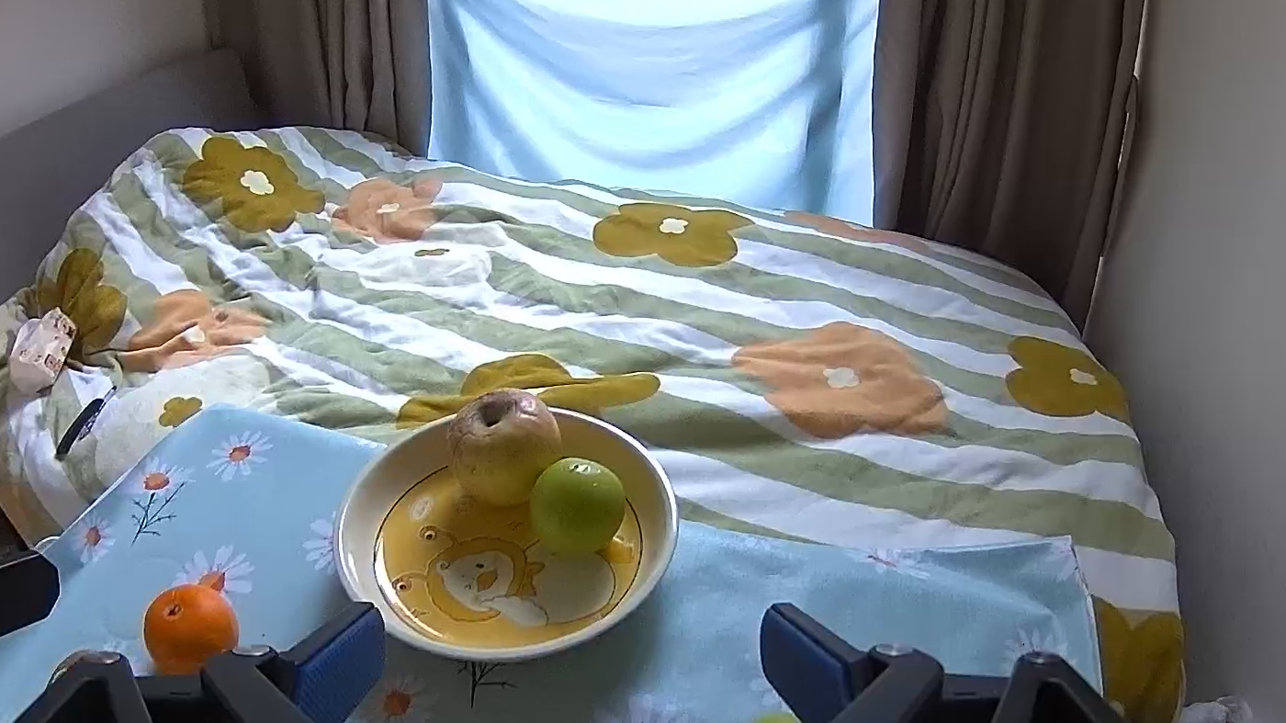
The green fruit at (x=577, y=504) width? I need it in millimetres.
About 53 mm.

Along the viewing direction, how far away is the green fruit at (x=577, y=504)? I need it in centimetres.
About 37.4 cm.

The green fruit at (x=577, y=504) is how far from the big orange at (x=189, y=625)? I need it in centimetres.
About 22.5 cm.

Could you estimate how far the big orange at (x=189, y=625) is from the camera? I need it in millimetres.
About 319 mm.

